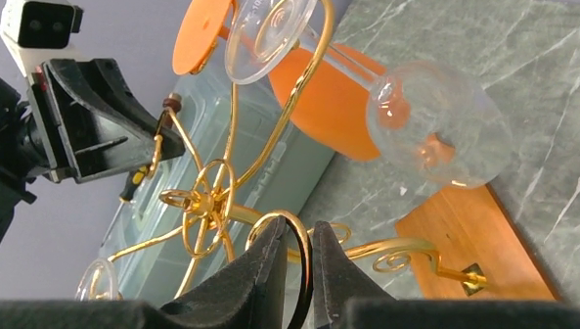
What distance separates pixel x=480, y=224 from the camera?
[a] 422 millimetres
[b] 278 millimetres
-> a
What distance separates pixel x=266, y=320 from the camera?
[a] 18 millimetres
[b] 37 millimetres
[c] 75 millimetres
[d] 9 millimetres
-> c
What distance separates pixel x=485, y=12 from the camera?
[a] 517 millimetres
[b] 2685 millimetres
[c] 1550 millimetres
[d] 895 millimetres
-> a
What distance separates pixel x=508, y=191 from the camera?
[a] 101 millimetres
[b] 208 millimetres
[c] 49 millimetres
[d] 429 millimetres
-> d
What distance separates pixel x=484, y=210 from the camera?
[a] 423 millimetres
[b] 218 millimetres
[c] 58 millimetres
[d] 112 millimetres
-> a
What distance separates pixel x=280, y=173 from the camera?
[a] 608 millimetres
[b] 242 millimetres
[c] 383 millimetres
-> a
